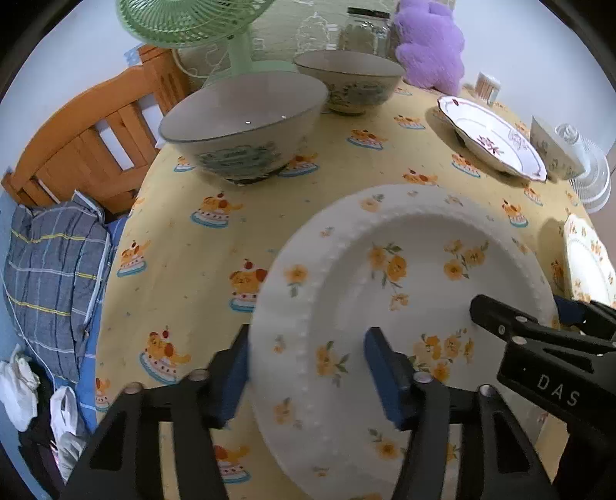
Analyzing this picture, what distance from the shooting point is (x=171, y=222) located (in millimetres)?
168

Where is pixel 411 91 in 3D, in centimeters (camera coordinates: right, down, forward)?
(16.7, -29.2, 28.2)

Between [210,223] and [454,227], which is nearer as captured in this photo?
[454,227]

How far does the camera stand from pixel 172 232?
164mm

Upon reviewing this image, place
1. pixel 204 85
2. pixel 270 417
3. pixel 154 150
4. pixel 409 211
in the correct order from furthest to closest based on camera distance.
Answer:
pixel 154 150
pixel 204 85
pixel 409 211
pixel 270 417

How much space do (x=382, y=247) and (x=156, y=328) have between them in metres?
0.156

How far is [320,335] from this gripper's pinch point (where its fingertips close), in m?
0.021

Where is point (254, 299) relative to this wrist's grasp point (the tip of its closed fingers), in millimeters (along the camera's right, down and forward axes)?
(-34, -16, 11)

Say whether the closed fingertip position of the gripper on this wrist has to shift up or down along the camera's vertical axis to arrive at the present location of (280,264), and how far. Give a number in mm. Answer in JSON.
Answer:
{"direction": "up", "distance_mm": 37}

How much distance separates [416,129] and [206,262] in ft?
0.872

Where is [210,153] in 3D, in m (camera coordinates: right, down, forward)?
(-0.059, -0.067, 0.118)

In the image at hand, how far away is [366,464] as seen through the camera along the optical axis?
82mm

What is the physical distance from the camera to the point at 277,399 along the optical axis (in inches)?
3.57

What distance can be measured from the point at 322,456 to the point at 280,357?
0.166 feet

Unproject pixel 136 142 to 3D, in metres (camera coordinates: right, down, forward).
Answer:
(-0.437, -0.317, 0.412)

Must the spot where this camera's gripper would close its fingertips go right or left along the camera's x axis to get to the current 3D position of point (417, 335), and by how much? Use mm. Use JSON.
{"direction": "right", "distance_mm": 64}

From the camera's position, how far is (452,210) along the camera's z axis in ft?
0.435

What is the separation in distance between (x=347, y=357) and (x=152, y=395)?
0.094 meters

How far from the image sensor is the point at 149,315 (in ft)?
0.444

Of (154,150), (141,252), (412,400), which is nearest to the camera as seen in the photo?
(412,400)

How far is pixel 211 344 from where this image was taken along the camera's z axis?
12.9cm

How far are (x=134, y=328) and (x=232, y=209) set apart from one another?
0.118 meters

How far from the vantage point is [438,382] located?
69 mm

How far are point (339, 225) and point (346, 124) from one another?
0.554ft

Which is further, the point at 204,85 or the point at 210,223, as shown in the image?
the point at 204,85

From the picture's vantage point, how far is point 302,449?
0.080 metres

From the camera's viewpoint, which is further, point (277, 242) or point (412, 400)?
point (277, 242)
